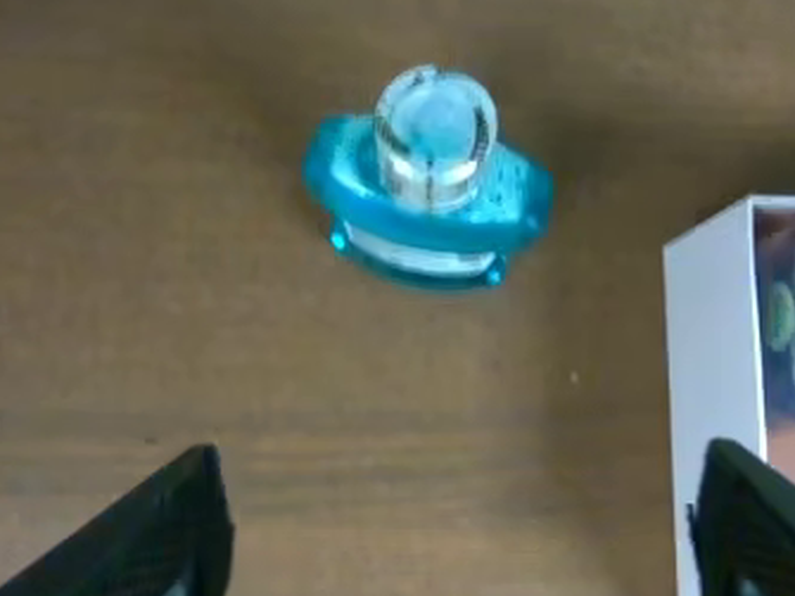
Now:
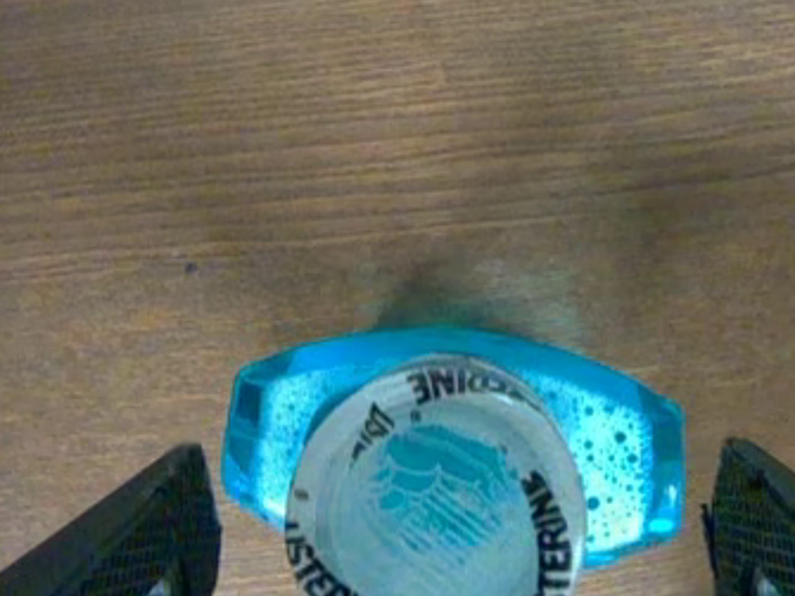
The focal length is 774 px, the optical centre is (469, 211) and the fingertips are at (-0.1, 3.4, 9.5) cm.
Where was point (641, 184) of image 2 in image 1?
[560, 135]
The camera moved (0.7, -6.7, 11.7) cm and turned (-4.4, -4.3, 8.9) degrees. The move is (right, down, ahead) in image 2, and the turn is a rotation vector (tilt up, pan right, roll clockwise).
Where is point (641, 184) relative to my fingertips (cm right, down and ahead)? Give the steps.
Match in image 1: (560, 135)
Lens distortion: small
With the camera's turn undone = (560, 135) rotated by (4.4, 4.3, -8.9) degrees = (603, 55)
Shift in y = 55 - 184 = -129 px
Pixels from centre = 55 - 211 = -156 px
Depth = (focal length * move down - pixels from centre * move ahead) / shift = (774 * (-6.7) - (-156) * 11.7) / (-129) = (-5185.8 - (-1825.2)) / (-129) = -3360.6 / (-129) = 26.1 cm
Right of the camera = (x - centre x) * depth / focal length = (641 - 469) * 26.1 / 774 = 5.8 cm
Down from the camera = (y - centre y) * depth / focal length = (184 - 211) * 26.1 / 774 = -0.9 cm
From the fingertips = (right, down, depth) - fingertips = (5.8, -0.9, 26.1) - (-0.1, 3.4, 9.5) = (5.9, -4.3, 16.6) cm
Between the fingers? no
